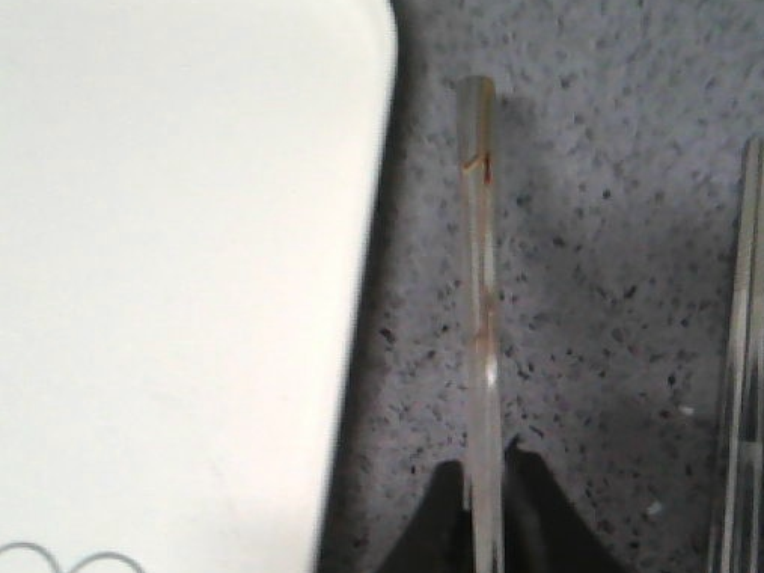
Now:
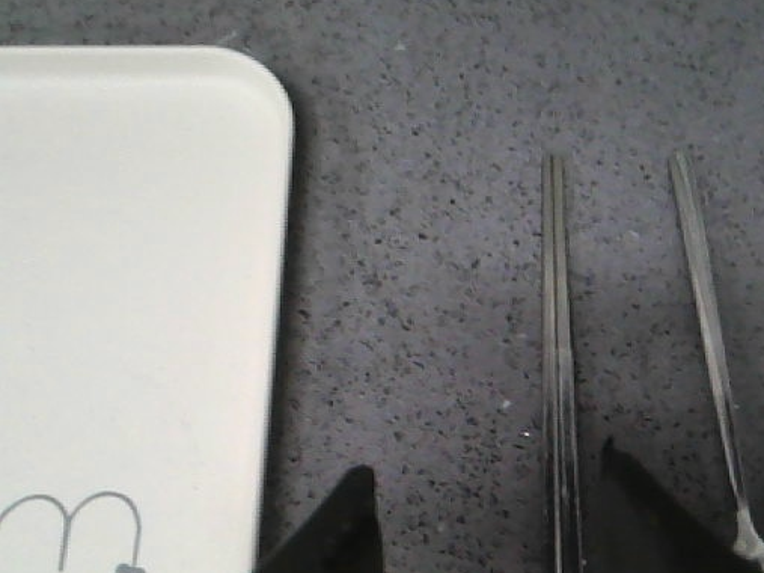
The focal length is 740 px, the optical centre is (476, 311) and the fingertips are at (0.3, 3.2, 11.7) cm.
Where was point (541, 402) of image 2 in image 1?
[708, 514]
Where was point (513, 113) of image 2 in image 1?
[709, 67]
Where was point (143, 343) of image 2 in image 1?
[169, 350]
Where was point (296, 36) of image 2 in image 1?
out of view
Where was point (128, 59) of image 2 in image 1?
out of view
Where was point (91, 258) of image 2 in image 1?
[107, 221]
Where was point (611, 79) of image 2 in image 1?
out of view
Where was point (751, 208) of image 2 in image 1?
out of view
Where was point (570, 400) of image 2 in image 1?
[752, 522]
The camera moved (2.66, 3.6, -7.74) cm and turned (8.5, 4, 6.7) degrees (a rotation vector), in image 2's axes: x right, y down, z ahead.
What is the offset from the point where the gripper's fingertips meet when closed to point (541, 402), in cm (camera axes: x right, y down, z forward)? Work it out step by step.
Same point in image 1: (708, 514)
Lens distortion: small
With the camera's turn undone = (708, 514) rotated by (-8.5, -4, -6.7) degrees = (692, 605)
Disparity in y = 605 - 402 = 203 px
Pixels from centre = 605 - 311 = 294 px
Depth = (focal length × move down - pixels from centre × move ahead) / disparity = (740 × 3.6 - 294 × (-7.74)) / 203 = (2664 - (-2275.56)) / 203 = 4939.56 / 203 = 24.3 cm
Right of the camera = (x - centre x) × depth / focal length = (541 - 476) × 24.3 / 740 = 2.1 cm
Down from the camera = (y - centre y) × depth / focal length = (402 - 311) × 24.3 / 740 = 3.0 cm
From the fingertips = (right, down, depth) - fingertips = (2.1, 3.0, 24.3) - (0.3, 3.2, 11.7) = (1.8, -0.2, 12.6) cm
Between the fingers? no
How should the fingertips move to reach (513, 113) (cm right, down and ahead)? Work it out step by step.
Same point in image 1: (709, 67)
Lens distortion: small
With the camera's turn undone = (709, 67) rotated by (-8.5, -4, -6.7) degrees = (624, 166)
Disparity in x = 624 - 513 = 111 px
Pixels from centre = 624 - 476 = 148 px
Depth = (focal length × move right - pixels from centre × move ahead) / disparity = (740 × 2.66 - 148 × (-7.74)) / 111 = (1968.4 - (-1145.52)) / 111 = 3113.92 / 111 = 28.1 cm
Right of the camera = (x - centre x) × depth / focal length = (513 - 476) × 28.1 / 740 = 1.4 cm
Down from the camera = (y - centre y) × depth / focal length = (113 - 311) × 28.1 / 740 = -7.5 cm
From the fingertips = (right, down, depth) - fingertips = (1.4, -7.5, 28.1) - (0.3, 3.2, 11.7) = (1.1, -10.7, 16.4) cm
Between the fingers? no
